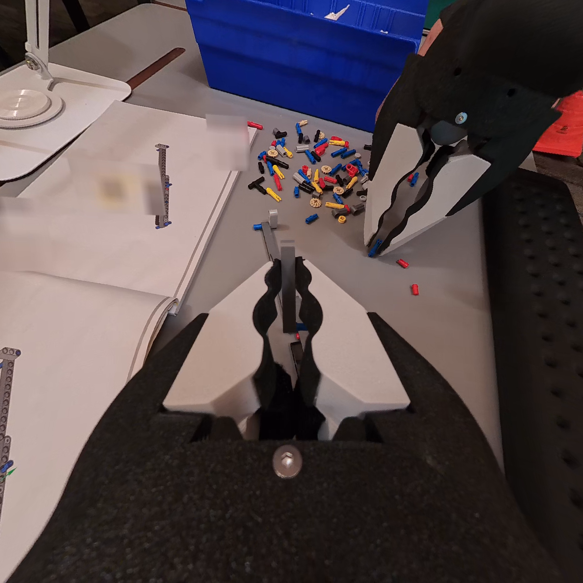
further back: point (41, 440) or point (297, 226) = point (297, 226)
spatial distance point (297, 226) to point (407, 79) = 14.1 cm
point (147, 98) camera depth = 34.5 cm
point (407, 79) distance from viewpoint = 15.0 cm
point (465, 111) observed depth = 14.4 cm
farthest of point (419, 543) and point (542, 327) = point (542, 327)
